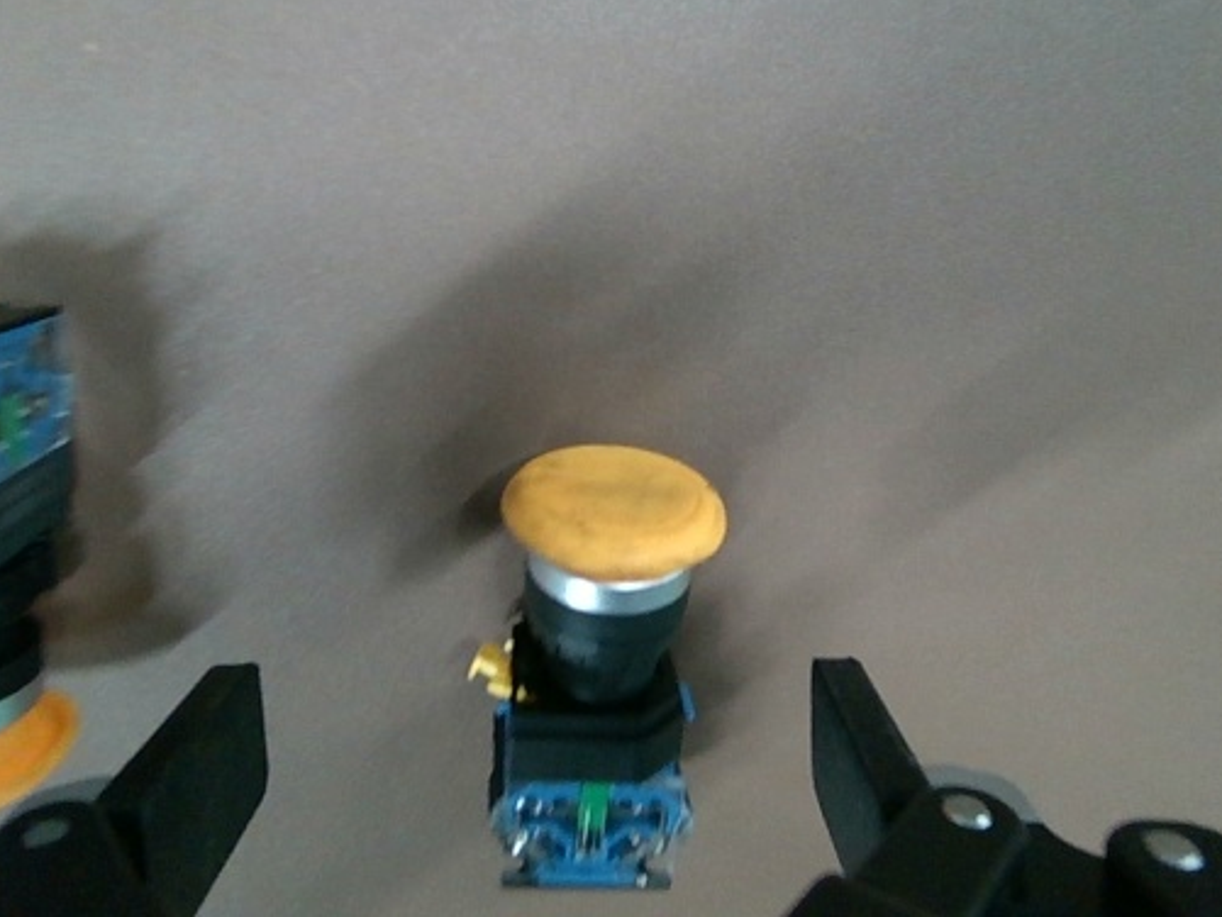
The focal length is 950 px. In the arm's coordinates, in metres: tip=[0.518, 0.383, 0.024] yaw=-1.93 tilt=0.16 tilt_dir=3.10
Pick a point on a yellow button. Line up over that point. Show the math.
Yellow button: at (601, 684)
Spot straight below the gripper: (538, 661)
Offset right in the image ≈ 0.011 m
Offset up in the image ≈ -0.003 m
Image right, in the arm's axes = (cos(yaw), sin(yaw)) = (cos(-1.93), sin(-1.93)) = (-0.352, -0.936)
Image up, in the arm's axes = (-sin(yaw), cos(yaw)) = (0.936, -0.352)
Move = offset right × image right + offset up × image up = 0.011 × (-0.352, -0.936) + (-0.003) × (0.936, -0.352) = (-0.007, -0.009) m
Target = tip + move = (0.518, 0.383) + (-0.007, -0.009) = (0.511, 0.374) m
Length of the move = √((-0.007)² + (-0.009)²) = 0.011 m
Already lined up (within 0.02 m)? 0.011 < 0.02, so yes
